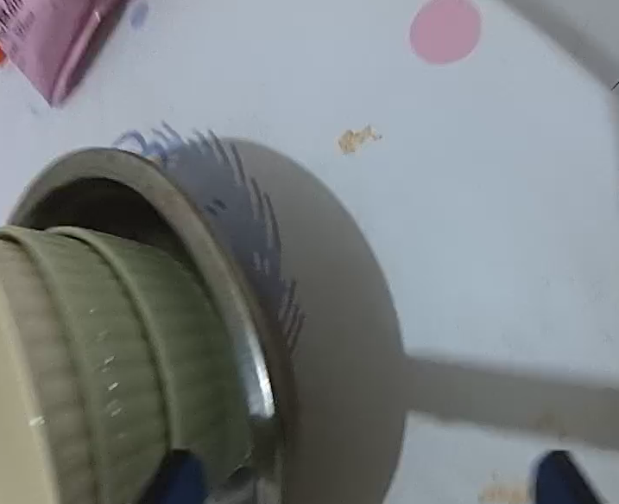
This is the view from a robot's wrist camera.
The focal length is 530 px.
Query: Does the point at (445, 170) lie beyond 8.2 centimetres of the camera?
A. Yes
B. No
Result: A
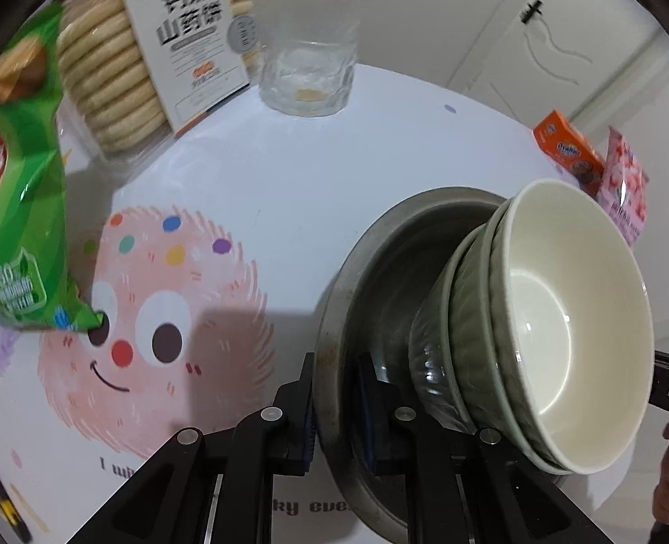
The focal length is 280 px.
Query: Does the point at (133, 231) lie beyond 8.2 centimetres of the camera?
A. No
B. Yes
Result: B
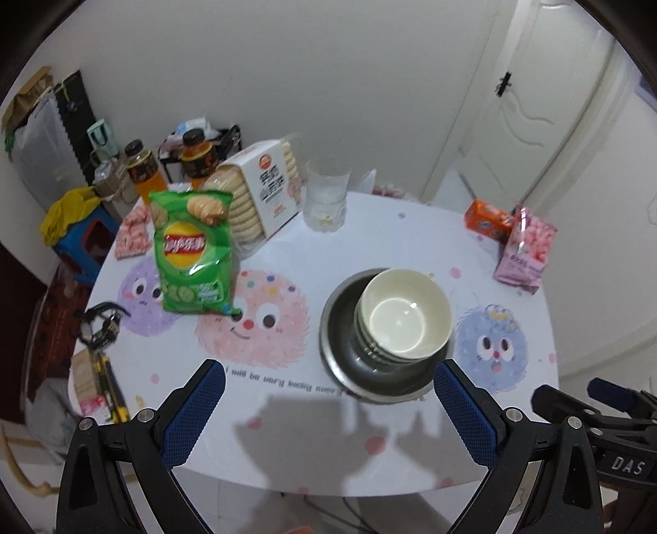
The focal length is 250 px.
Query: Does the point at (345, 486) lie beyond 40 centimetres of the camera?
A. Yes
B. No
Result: B
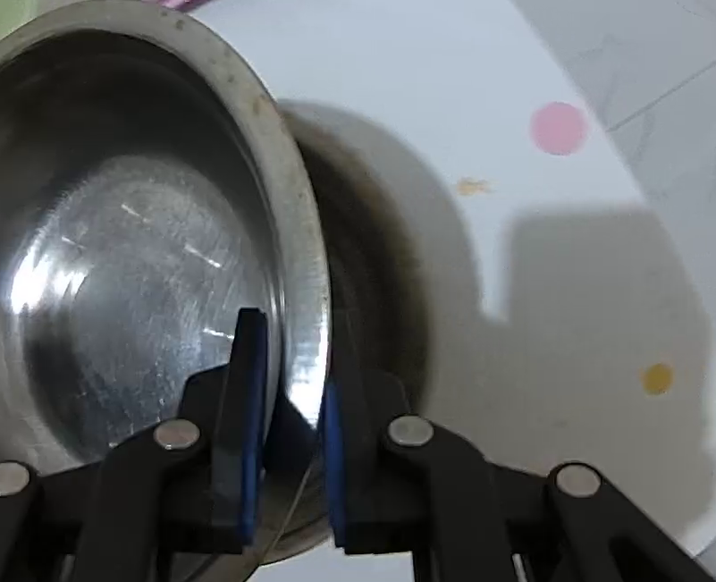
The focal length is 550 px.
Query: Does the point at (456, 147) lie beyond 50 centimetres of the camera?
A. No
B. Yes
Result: A
